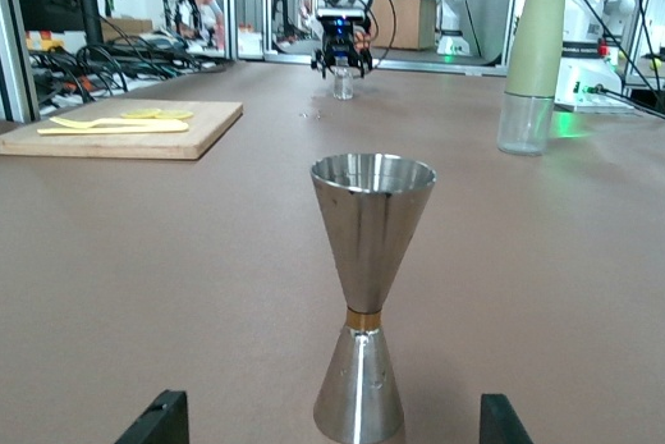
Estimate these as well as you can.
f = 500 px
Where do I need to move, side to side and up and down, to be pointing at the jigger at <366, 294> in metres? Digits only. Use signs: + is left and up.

(-0.010, 0.028)

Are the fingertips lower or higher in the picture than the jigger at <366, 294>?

lower

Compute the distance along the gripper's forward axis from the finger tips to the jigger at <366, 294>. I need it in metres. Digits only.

0.036

